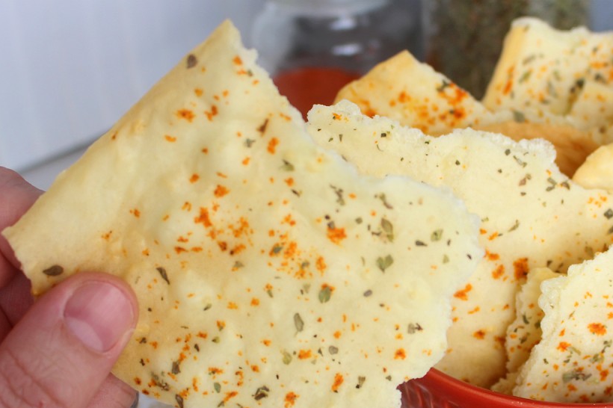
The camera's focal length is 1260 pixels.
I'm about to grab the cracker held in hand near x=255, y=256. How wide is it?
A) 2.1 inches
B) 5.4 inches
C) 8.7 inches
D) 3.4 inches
D
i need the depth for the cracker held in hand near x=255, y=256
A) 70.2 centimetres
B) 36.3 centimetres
B
